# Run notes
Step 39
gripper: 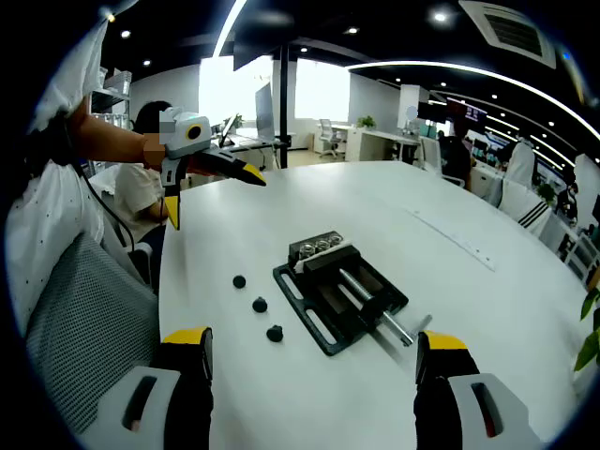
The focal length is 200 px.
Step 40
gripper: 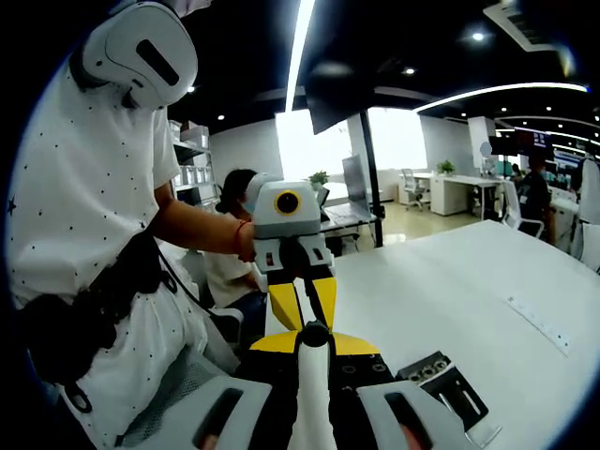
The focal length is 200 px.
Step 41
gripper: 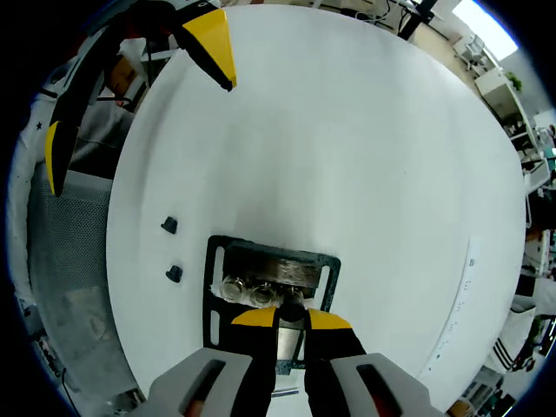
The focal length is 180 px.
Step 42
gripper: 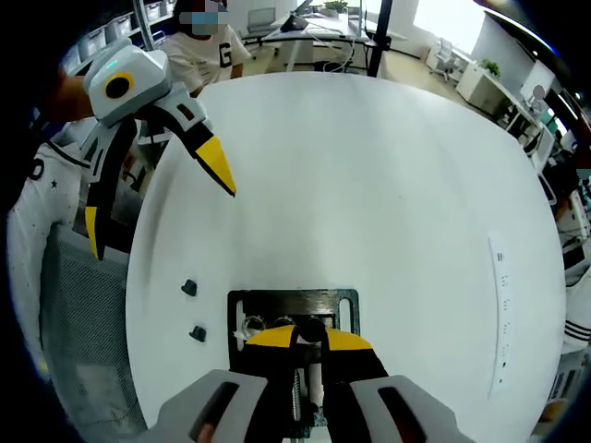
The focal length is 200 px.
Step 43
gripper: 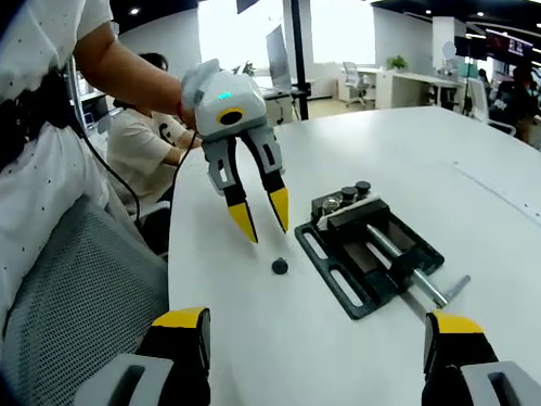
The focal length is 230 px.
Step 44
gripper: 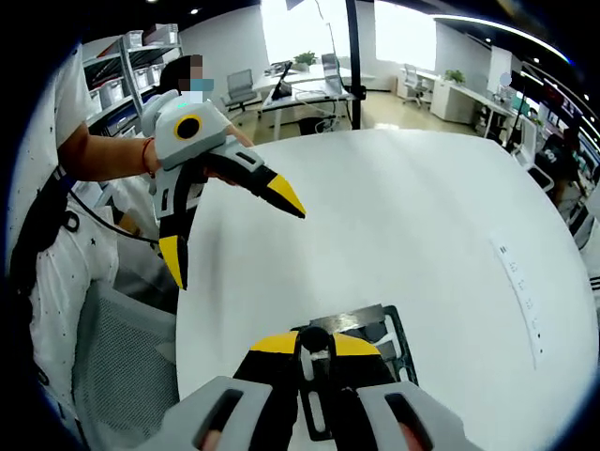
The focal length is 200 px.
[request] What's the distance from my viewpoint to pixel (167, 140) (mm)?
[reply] 139 mm
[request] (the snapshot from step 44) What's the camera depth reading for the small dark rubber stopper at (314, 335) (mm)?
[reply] 112 mm
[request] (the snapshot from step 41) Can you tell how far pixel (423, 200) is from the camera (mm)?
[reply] 196 mm
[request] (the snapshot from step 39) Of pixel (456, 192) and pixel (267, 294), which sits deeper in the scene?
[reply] pixel (456, 192)
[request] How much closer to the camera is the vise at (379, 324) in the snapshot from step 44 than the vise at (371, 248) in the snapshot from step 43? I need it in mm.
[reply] 70 mm
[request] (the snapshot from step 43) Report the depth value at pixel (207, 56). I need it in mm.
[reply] 3656 mm
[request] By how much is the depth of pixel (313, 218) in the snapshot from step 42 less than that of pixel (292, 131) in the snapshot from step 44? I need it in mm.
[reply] 2011 mm
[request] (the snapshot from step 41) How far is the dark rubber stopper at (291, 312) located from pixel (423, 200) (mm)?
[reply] 217 mm
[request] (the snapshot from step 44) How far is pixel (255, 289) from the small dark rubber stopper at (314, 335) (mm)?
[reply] 181 mm
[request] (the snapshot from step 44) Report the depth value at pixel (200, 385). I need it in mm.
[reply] 187 mm
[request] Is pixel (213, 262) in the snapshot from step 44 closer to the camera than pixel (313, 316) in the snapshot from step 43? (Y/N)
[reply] N
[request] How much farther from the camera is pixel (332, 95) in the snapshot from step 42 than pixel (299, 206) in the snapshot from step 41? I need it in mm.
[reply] 145 mm
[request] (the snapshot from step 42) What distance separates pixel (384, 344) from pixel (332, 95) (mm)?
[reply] 441 mm
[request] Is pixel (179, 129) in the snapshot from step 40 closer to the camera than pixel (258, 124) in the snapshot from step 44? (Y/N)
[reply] Y
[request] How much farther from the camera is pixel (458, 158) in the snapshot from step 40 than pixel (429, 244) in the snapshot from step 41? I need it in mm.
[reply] 4058 mm
